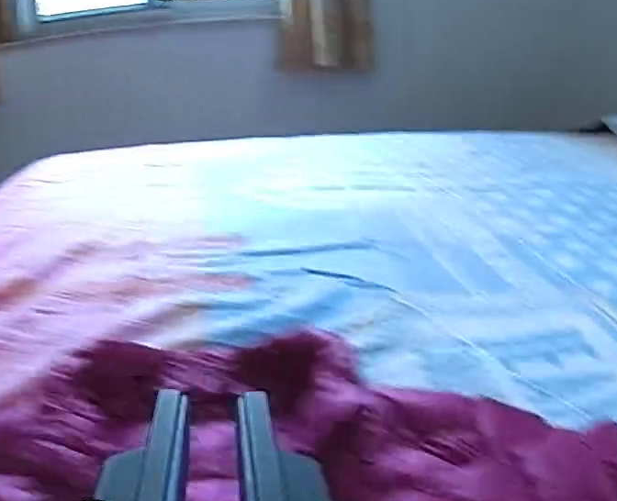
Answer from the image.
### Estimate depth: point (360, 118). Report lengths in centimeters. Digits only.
194.8

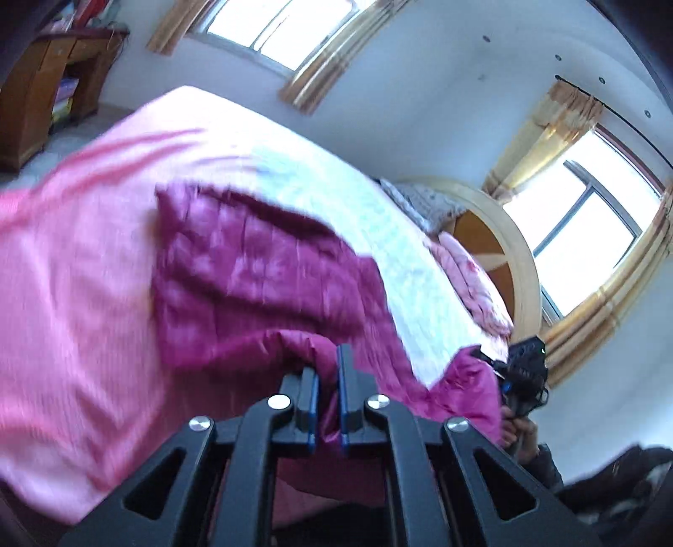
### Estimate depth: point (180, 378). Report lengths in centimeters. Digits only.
18.6

